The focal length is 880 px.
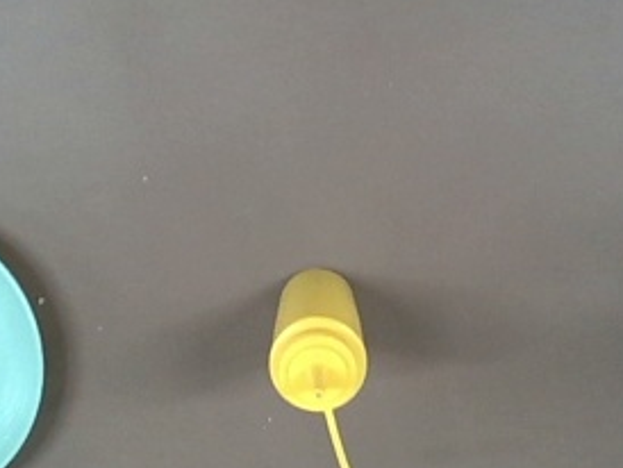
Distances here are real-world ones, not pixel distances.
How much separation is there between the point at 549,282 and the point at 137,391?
0.276 metres

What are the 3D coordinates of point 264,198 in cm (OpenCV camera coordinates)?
(-3.0, -2.3, 55.9)

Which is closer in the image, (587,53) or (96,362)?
(587,53)

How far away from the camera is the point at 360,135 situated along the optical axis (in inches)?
21.70

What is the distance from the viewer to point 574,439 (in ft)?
1.908

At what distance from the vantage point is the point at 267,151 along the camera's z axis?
0.553 m

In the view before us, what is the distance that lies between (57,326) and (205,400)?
0.355 ft

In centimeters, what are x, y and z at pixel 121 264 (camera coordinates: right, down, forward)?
(-12.2, 1.9, 56.6)

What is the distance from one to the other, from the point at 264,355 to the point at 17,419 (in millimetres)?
165

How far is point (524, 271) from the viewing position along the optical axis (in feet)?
1.851

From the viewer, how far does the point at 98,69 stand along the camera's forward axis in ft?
1.790

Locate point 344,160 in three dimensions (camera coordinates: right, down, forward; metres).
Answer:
(0.020, -0.047, 0.554)

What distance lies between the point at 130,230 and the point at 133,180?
32mm

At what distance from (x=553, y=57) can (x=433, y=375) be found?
8.50 inches

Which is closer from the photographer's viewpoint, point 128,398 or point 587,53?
point 587,53

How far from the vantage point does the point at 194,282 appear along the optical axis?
568mm

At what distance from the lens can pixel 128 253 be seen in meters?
0.565

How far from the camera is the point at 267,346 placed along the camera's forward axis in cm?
57.5

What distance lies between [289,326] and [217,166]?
0.156 metres

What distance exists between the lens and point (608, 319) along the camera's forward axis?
56.8cm
